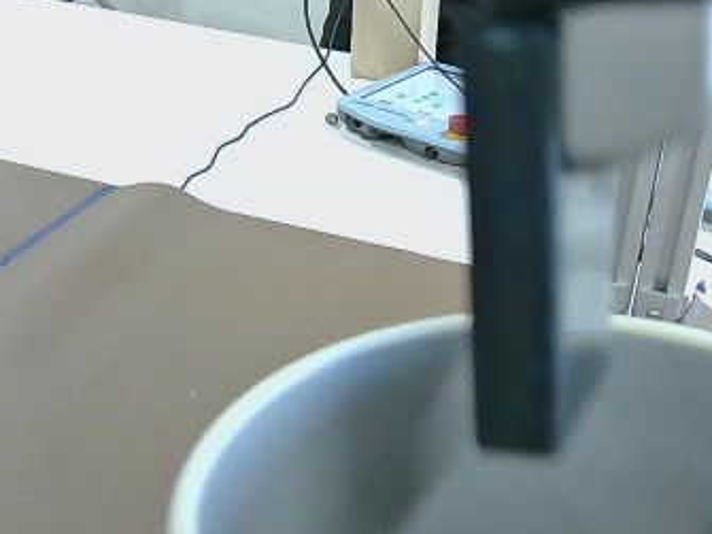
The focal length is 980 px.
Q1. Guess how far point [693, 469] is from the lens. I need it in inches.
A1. ~5.4 in

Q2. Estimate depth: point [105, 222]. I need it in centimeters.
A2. ~71.2 cm

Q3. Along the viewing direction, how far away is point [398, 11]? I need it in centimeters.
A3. ~124.3 cm

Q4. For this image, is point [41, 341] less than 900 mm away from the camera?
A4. yep

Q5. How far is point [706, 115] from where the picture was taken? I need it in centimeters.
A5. ~8.8 cm

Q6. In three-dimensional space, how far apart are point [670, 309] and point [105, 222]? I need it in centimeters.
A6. ~39.3 cm

